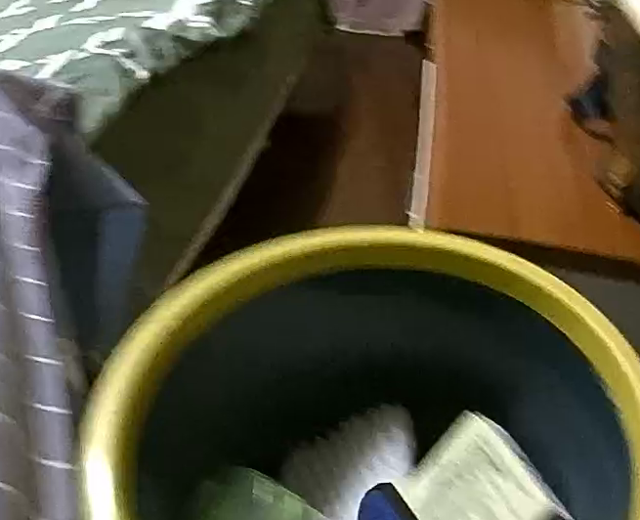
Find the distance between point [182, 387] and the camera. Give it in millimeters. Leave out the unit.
263

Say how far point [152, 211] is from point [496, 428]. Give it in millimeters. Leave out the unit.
815

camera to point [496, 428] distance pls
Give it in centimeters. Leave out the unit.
29.9

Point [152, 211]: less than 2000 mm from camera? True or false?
True

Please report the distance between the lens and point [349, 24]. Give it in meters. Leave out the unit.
2.766

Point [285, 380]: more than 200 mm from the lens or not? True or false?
True

